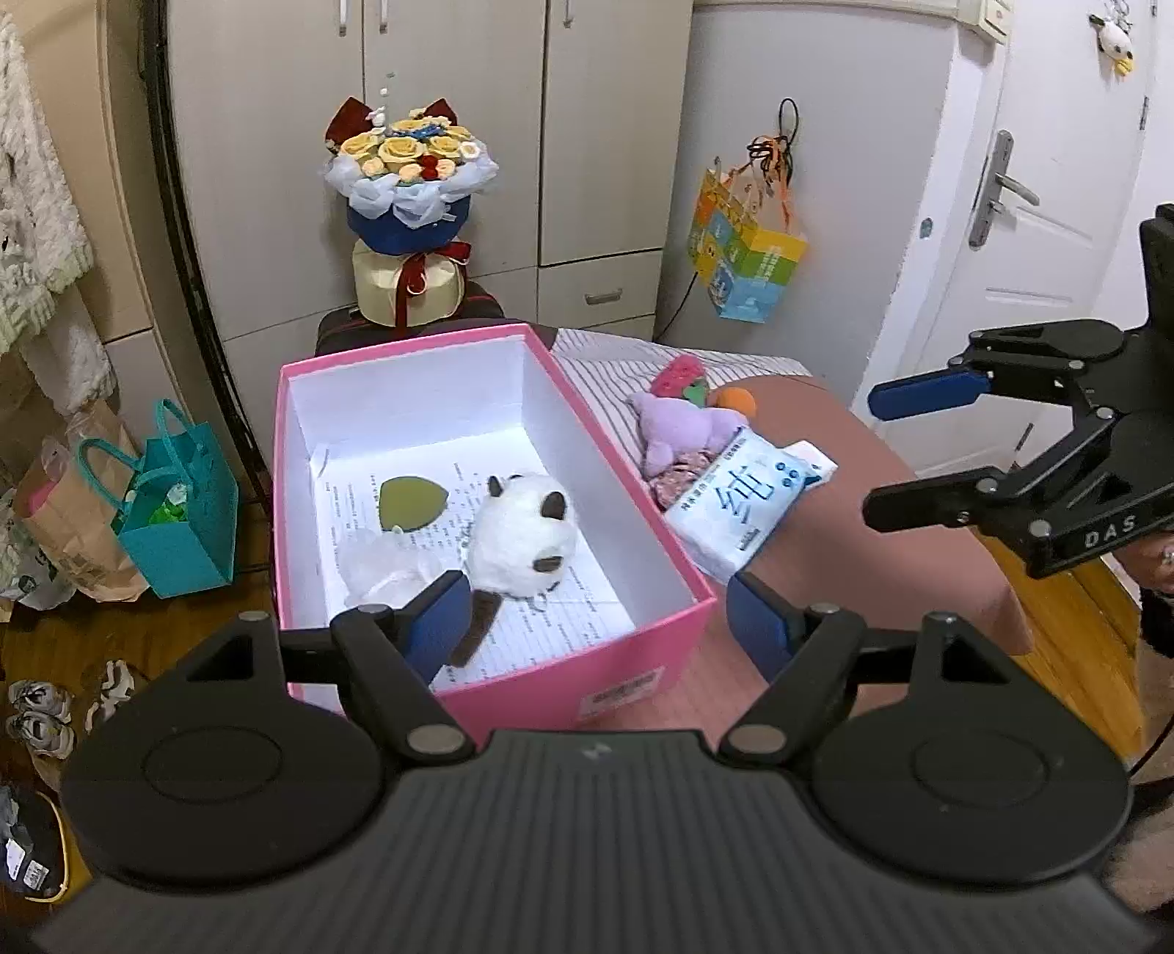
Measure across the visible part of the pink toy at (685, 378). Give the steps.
Physical size ≈ 4.9 cm
Edge pixels: (659, 373), (709, 383)
Apparent size = sqrt((709 - 659)^2 + (383 - 373)^2) = 51 px
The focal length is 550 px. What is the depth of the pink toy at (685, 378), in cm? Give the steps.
Distance = focal length * physical size / apparent size = 550 * 4.9 / 51 = 52.8 cm
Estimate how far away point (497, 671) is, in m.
0.327
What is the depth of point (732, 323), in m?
1.191
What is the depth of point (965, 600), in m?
0.389
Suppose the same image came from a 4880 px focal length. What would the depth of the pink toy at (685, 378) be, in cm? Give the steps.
Distance = focal length * physical size / apparent size = 4880 * 4.9 / 51 = 468.9 cm
